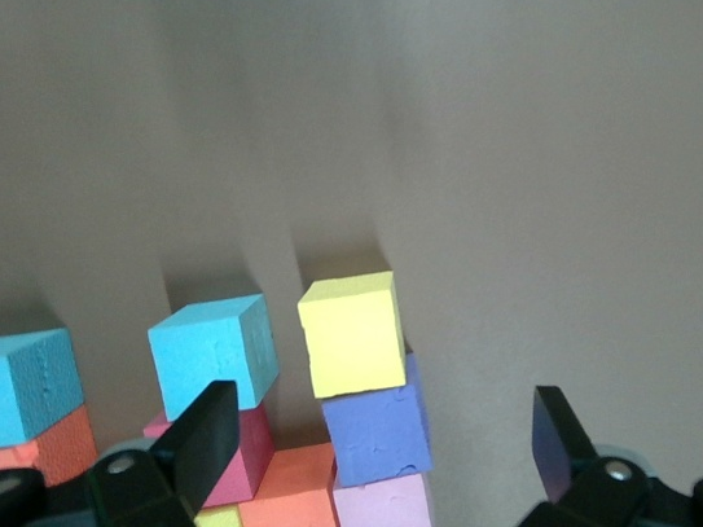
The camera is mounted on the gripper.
Question: Planning a pinch grasp on the yellow block at (350,316): how wide is it? Tell me briefly.
Answer: 0.058 m or so.

Question: Give me the range from the camera to the yellow block at (350,316). Tell me briefly.
Answer: Roughly 0.311 m from the viewpoint.

Question: How much distance separates the camera from the light blue block at (220,339)? Tell me briefly.
Answer: Looks like 0.313 m.

